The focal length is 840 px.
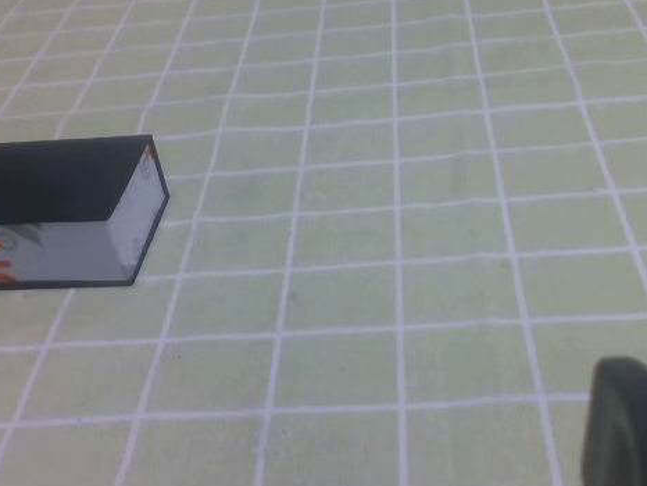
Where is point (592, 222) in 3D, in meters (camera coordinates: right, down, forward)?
(0.115, -0.009, 0.361)

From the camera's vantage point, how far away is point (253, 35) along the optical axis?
0.558 metres

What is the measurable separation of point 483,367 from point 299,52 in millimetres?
286

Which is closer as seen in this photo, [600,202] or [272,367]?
[272,367]

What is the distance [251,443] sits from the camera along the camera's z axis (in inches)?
11.65

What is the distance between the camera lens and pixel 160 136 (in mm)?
469

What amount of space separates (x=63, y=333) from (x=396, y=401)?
0.147 m

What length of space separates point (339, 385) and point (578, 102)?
0.217m

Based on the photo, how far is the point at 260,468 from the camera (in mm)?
287

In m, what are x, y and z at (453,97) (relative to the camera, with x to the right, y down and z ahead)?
(0.070, -0.078, 0.457)

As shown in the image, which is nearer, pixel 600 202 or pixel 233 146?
pixel 600 202

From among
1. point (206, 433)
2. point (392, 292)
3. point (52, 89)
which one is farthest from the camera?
point (52, 89)

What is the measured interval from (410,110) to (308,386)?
0.195 m

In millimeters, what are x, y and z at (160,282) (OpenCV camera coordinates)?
(-72, 18, 372)

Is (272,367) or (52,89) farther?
(52,89)

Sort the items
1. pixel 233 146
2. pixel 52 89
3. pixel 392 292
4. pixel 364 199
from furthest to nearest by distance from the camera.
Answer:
1. pixel 52 89
2. pixel 233 146
3. pixel 364 199
4. pixel 392 292

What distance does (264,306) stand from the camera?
0.351m

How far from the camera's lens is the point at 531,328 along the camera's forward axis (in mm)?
319

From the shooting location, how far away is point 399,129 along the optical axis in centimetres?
44.0

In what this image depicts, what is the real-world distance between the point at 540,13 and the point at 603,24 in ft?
0.134

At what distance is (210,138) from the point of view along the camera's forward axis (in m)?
0.461

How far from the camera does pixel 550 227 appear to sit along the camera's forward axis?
362mm

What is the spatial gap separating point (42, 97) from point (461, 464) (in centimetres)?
36.8
